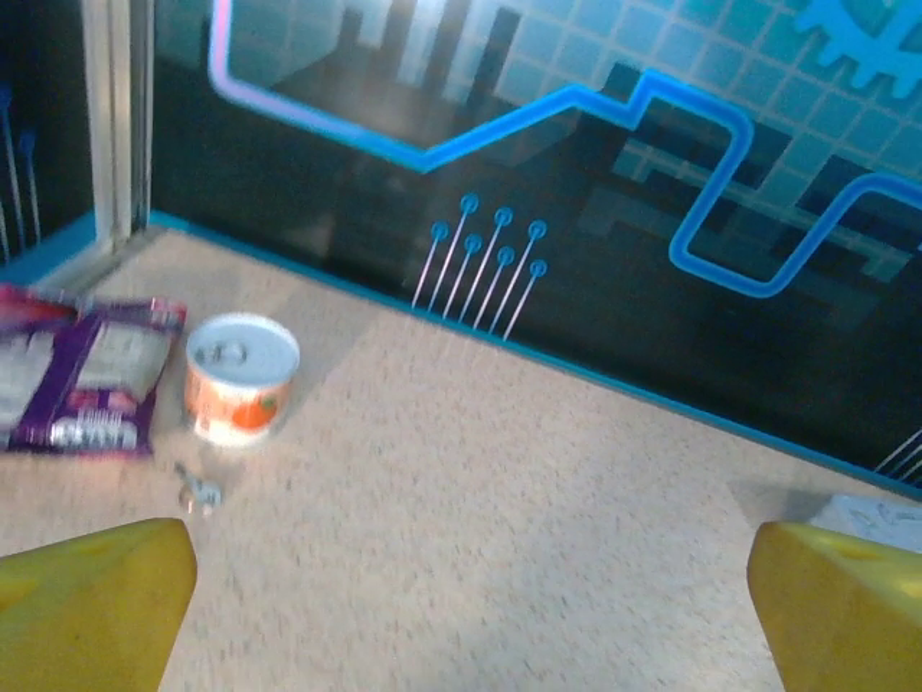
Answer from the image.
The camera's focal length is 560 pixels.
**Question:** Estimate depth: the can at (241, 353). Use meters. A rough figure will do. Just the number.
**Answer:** 0.39

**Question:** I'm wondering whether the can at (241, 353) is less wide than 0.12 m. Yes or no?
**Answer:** Yes.

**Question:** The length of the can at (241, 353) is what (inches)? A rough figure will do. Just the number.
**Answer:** 4

